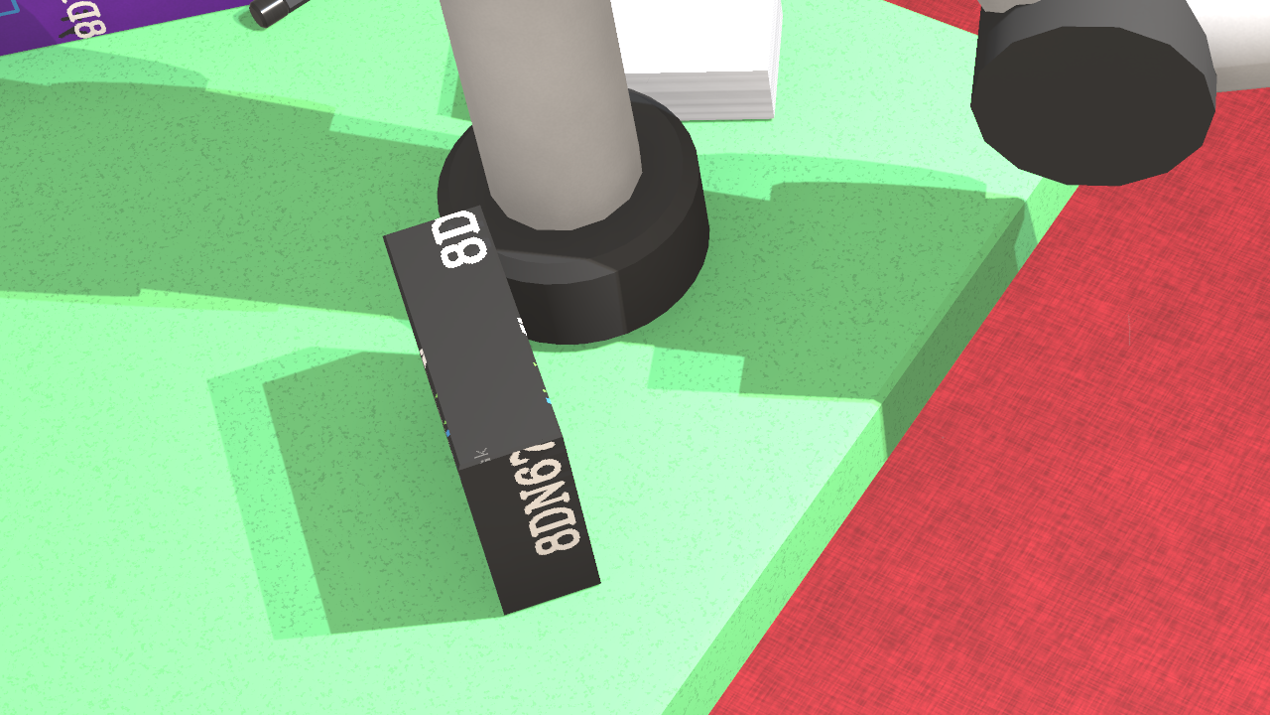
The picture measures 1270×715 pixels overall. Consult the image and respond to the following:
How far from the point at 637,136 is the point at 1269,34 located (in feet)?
0.656

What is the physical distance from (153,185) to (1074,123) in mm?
308

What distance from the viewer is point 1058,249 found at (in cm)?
165.3

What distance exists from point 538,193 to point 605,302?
0.037m

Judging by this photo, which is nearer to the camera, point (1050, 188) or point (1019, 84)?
point (1019, 84)

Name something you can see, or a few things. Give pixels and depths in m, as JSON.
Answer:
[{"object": "box", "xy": [493, 409], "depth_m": 0.682}]

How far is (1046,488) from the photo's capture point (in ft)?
5.095

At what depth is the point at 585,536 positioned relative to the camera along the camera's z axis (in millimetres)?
709

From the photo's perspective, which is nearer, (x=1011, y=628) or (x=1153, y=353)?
(x=1011, y=628)

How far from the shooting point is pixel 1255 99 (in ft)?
5.587

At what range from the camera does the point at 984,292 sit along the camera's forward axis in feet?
2.591

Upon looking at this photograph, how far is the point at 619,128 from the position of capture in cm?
74.1

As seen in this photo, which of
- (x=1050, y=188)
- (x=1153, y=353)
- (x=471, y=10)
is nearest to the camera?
(x=471, y=10)

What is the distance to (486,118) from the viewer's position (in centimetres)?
72.9

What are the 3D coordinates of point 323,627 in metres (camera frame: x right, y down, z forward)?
(-0.082, 0.071, 0.731)

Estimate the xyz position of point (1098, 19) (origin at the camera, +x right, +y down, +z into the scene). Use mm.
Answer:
(104, -76, 626)

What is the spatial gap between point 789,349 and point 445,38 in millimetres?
165

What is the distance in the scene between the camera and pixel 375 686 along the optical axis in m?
0.718
